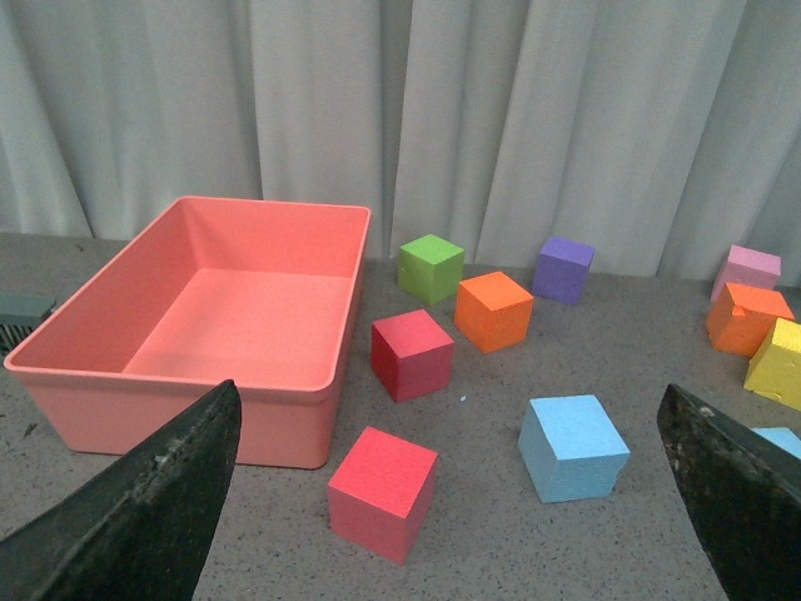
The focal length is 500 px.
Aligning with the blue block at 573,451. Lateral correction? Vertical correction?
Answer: 12.3cm right and 21.7cm down, roughly.
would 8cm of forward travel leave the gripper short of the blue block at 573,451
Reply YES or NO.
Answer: YES
